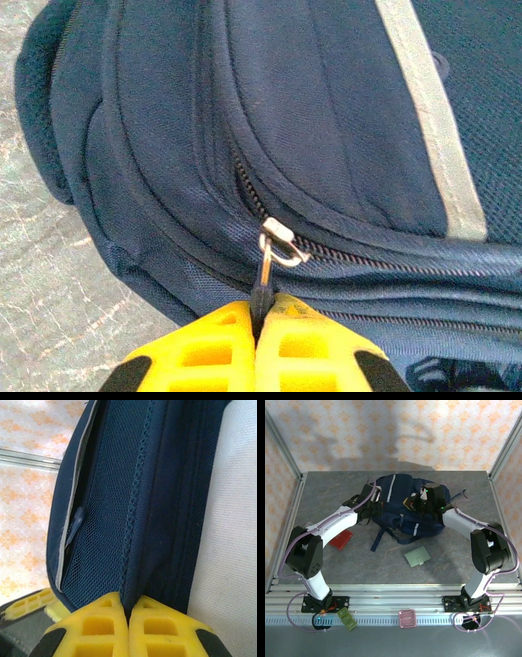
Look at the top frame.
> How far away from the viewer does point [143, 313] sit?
8.1 in
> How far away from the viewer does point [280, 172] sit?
3.9 in
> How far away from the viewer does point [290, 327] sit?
2.8 in
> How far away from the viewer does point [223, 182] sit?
4.3 in
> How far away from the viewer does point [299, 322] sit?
2.9 in
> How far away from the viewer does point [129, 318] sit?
8.0 in
